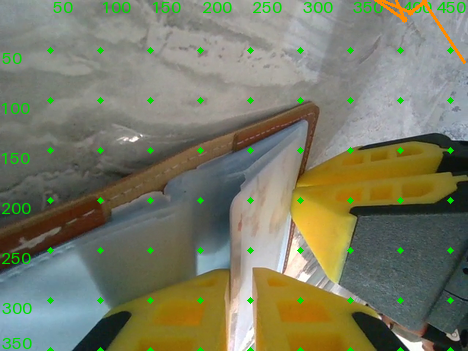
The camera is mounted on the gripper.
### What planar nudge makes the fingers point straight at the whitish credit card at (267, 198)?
9 millimetres to the right / 19 millimetres up.

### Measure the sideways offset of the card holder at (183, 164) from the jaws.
16 millimetres to the left.

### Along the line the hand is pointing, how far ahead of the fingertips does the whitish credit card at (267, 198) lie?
22 millimetres.

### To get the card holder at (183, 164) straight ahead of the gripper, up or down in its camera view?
Up.

